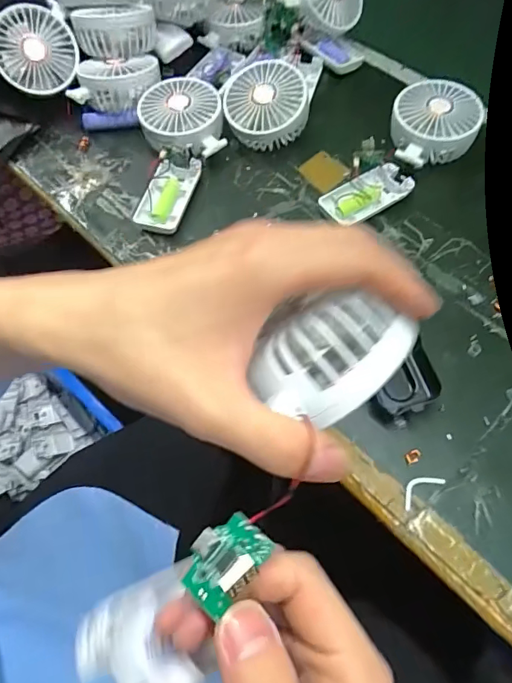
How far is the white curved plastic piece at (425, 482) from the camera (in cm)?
34.5
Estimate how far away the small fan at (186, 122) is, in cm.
50.2
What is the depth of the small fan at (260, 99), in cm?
49.1
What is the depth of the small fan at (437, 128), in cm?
47.4
